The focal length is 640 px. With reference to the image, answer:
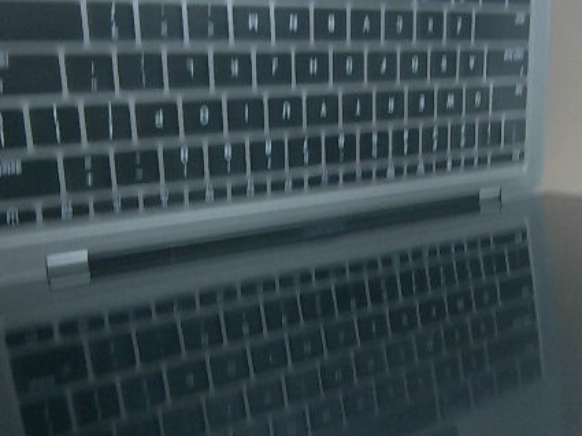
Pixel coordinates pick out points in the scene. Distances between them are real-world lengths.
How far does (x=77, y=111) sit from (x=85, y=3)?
4.0cm

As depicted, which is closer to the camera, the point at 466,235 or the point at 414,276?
the point at 414,276

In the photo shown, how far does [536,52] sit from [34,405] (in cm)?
30.6

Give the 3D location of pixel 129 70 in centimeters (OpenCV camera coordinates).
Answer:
(-6.3, -5.8, 25.5)

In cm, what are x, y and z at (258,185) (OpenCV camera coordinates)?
(-1.5, -1.5, 28.8)

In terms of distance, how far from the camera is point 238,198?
0.937 feet

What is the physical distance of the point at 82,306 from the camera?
230 millimetres

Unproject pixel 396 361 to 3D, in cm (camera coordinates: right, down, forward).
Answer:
(3.1, 4.2, 18.5)

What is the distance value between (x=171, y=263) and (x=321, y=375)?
0.111 meters

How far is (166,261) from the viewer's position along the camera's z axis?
0.271 meters

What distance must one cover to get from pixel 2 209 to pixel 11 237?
1.1 cm

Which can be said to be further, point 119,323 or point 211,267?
point 211,267

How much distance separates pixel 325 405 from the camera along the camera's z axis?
6.45 inches

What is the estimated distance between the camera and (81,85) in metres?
0.249

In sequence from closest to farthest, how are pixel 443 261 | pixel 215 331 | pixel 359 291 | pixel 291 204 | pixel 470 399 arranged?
pixel 470 399
pixel 215 331
pixel 359 291
pixel 443 261
pixel 291 204

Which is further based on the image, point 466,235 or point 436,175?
point 436,175

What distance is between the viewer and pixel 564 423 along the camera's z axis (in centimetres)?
14.5

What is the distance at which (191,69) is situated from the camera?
26.5 cm

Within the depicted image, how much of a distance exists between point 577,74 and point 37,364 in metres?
0.335

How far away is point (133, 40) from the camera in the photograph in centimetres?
25.4

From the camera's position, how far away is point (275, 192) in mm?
293

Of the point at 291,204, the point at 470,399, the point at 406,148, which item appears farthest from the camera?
the point at 406,148

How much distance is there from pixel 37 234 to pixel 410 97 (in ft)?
0.595
